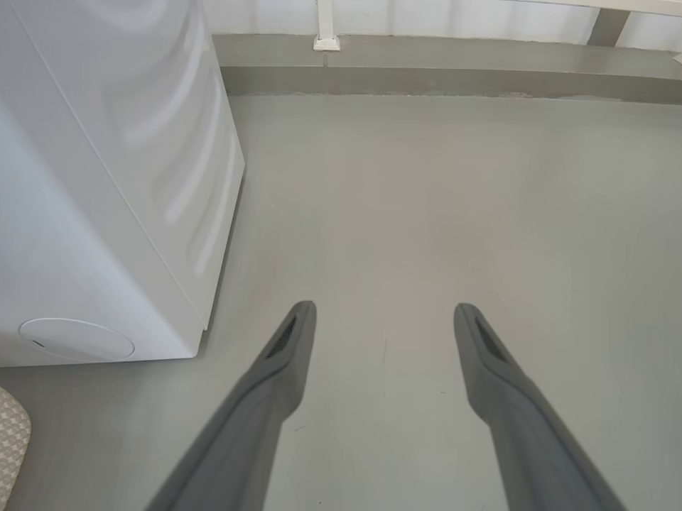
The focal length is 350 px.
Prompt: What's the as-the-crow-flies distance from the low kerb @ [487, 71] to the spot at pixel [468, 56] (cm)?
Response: 8.5 cm

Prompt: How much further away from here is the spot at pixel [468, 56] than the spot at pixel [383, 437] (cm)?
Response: 50.2 cm

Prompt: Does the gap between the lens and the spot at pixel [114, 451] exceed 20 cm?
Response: yes

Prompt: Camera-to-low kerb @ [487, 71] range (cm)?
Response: 83.2 cm

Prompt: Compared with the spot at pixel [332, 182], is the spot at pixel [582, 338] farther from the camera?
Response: no

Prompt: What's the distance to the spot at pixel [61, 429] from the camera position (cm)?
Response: 41.3 cm

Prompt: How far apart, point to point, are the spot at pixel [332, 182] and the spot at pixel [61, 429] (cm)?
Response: 52.8 cm

